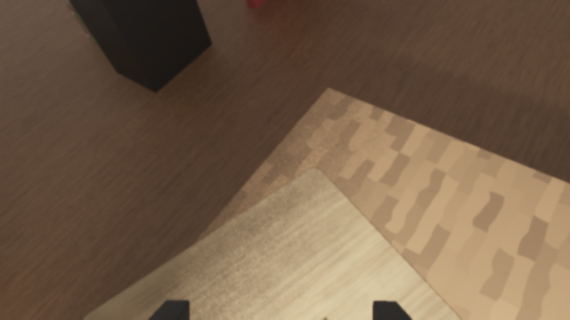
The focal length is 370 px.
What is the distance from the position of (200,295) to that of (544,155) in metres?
1.560

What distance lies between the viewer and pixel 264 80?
1965 mm

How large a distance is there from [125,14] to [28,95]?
962mm

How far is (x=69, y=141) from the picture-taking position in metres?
1.900

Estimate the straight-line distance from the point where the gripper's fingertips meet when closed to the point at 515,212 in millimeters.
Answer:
430

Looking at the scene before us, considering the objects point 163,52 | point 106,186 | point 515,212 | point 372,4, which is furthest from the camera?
point 372,4

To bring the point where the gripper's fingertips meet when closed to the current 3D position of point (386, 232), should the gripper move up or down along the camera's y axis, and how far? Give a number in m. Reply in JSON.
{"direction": "down", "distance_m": 0.030}

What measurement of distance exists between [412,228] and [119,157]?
1638 millimetres

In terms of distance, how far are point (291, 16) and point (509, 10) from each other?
121.7 centimetres

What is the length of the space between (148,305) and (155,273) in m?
0.040

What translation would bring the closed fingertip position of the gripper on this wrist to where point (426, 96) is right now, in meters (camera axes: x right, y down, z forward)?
(0.672, -0.365, 1.603)

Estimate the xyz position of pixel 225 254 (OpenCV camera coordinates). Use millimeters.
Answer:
(-77, 124, 481)

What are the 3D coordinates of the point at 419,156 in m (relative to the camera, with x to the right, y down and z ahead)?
(0.193, -0.004, 0.529)

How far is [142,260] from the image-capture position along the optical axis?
1.464m

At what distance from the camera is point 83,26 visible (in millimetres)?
2287

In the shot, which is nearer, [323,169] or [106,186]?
[323,169]

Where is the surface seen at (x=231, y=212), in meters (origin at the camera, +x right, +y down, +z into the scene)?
(-0.076, 0.074, 0.518)

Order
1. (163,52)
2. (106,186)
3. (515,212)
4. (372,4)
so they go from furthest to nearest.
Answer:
1. (372,4)
2. (163,52)
3. (106,186)
4. (515,212)

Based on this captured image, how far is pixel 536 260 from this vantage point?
0.427 metres

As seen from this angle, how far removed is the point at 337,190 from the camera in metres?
0.513

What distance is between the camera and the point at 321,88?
1.873m

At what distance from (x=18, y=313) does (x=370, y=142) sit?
1555 millimetres

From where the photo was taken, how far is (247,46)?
2.150 m

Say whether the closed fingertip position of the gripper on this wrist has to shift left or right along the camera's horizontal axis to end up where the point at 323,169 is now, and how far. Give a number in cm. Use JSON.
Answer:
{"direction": "right", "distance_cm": 5.8}

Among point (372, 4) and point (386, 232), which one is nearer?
point (386, 232)

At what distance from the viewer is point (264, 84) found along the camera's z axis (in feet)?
6.397
